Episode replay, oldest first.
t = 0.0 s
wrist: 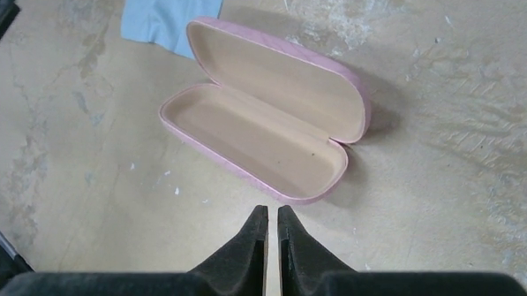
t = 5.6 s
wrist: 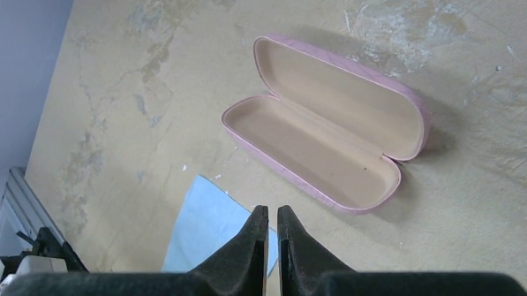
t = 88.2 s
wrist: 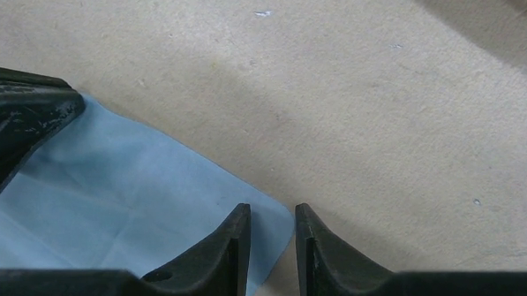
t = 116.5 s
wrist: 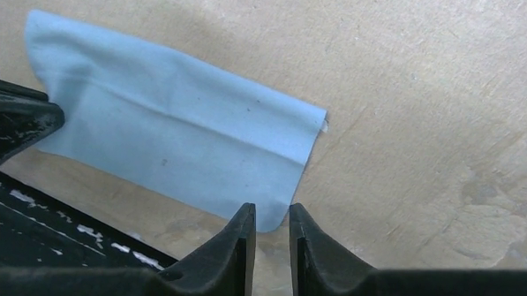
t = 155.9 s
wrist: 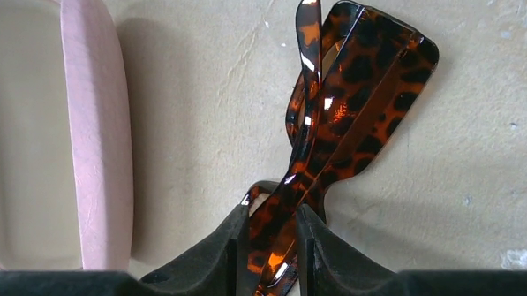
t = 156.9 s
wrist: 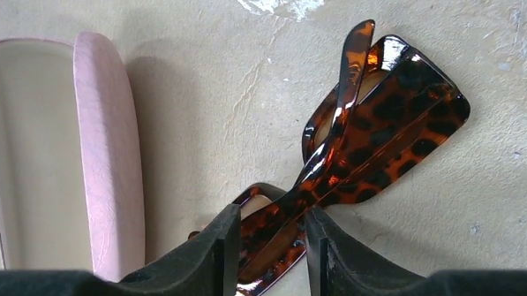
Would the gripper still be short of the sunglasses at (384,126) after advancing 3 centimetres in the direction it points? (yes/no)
no
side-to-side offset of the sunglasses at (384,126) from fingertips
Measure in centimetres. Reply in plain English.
About 4.3 centimetres to the right.
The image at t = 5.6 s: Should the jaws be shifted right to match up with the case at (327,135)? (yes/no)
yes
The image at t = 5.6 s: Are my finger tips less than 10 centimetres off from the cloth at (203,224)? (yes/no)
no
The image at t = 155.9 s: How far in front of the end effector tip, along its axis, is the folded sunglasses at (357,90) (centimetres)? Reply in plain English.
2.0 centimetres in the pointing direction.
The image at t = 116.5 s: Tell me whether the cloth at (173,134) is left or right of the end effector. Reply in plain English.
left
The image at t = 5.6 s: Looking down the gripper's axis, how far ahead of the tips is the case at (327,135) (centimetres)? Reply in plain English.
Around 12.7 centimetres forward.
